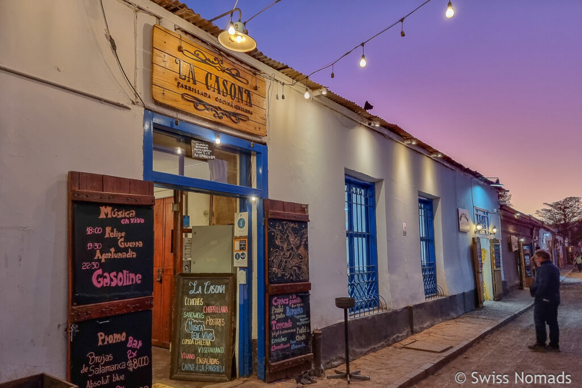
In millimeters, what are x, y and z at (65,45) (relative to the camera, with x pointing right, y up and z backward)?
(-2091, 1373, -3928)

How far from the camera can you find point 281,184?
6320mm

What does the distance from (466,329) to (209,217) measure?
21.9ft

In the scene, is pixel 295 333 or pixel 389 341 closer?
pixel 295 333

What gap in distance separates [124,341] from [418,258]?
7560 mm

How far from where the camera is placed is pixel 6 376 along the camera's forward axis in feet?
10.9

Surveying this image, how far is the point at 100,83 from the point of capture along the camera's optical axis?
4.18 m

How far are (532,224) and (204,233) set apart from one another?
23.9 m

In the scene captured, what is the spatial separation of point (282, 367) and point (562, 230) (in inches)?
3118

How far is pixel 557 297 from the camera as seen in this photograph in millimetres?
7949

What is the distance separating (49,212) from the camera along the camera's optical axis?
3676 millimetres

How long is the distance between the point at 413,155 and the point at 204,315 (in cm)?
688

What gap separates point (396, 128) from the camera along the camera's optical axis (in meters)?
9.38

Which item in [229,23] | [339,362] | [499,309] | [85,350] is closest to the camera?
[85,350]

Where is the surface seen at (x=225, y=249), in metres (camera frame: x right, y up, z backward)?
(-0.96, -0.80, -6.19)

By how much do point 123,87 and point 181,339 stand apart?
3493 mm

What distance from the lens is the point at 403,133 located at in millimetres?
9789

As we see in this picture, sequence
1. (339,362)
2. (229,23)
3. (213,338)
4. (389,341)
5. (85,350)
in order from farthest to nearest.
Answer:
(389,341)
(339,362)
(213,338)
(229,23)
(85,350)

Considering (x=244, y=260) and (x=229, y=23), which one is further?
(x=244, y=260)

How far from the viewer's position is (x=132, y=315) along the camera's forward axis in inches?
161

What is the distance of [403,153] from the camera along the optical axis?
10102mm

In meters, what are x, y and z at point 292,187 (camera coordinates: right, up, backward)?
(0.02, 0.10, -6.52)

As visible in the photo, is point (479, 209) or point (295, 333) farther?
point (479, 209)
